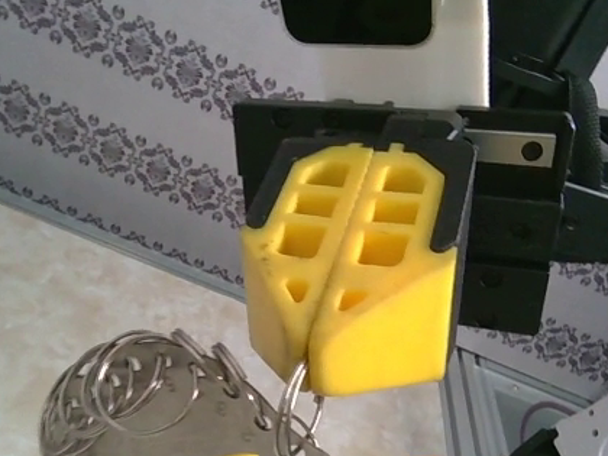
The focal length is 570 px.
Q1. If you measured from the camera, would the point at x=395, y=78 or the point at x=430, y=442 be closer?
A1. point at x=395, y=78

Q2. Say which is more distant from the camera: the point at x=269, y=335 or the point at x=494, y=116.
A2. point at x=494, y=116

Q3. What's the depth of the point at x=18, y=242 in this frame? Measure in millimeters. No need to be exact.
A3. 632

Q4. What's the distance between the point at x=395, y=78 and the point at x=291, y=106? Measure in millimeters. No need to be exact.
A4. 32

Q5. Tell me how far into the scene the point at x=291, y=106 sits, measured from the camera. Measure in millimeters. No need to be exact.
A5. 176

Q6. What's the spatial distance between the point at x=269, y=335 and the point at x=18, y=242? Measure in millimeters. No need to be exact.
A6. 591

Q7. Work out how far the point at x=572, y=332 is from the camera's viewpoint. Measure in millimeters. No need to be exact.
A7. 776

